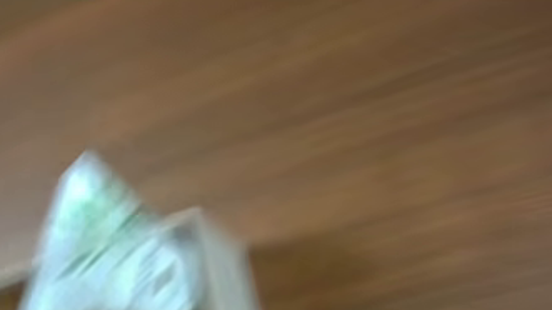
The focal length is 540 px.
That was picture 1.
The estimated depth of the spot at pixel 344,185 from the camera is 43.1 cm.
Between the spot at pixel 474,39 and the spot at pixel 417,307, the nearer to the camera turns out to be the spot at pixel 417,307.
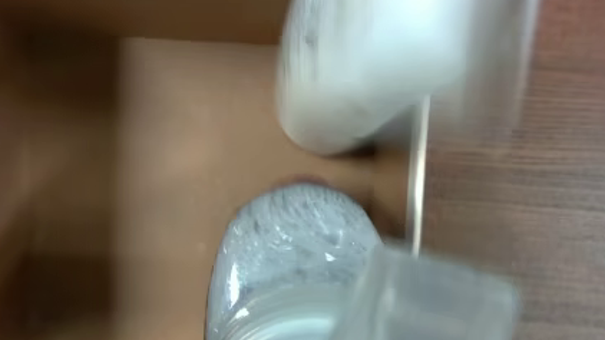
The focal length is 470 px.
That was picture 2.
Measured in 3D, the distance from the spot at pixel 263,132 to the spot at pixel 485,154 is 11.9 cm.
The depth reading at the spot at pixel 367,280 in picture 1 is 39.9 cm.
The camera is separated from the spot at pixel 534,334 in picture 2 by 24.4 cm.
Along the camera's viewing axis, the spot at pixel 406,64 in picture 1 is 45.8 cm out.
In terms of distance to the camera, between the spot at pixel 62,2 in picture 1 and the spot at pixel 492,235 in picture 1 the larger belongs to the spot at pixel 62,2 in picture 1.
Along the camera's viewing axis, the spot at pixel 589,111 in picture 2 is 24.6 cm out.
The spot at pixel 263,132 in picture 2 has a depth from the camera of 24.7 cm.
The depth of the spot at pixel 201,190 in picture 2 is 24.7 cm.
